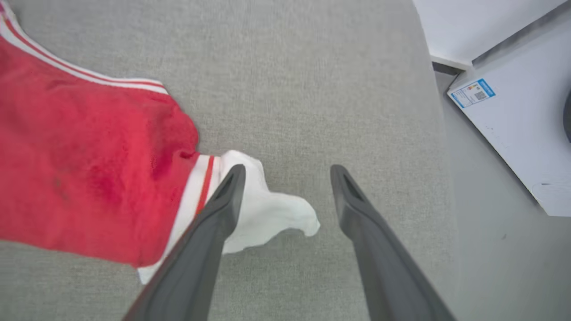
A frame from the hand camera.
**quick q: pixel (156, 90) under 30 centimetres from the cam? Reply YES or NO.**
YES

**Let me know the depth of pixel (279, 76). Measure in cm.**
20.7 centimetres

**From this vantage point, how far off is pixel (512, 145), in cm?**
67.6 centimetres

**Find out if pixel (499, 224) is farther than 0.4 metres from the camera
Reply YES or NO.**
YES

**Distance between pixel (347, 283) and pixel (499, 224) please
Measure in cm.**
80.0 centimetres

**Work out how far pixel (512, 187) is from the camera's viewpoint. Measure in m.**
0.719 metres

